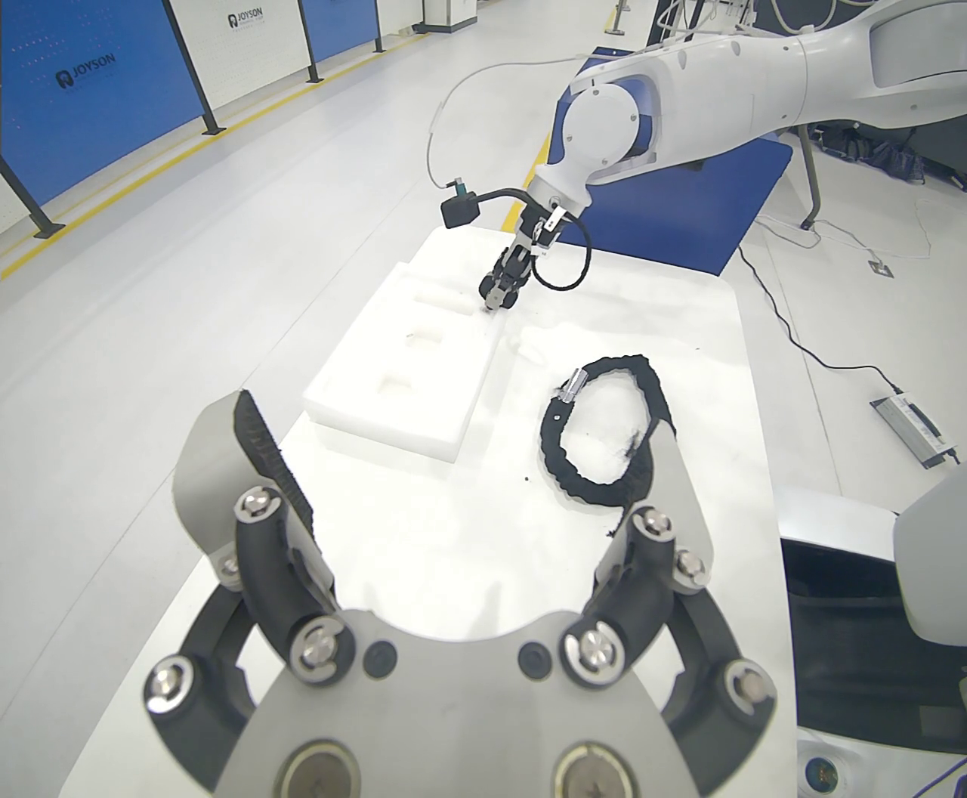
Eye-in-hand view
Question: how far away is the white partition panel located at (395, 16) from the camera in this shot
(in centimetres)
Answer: 422.6 centimeters or so.

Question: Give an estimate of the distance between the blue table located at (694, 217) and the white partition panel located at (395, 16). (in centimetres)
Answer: Best guess: 592.5 centimeters.

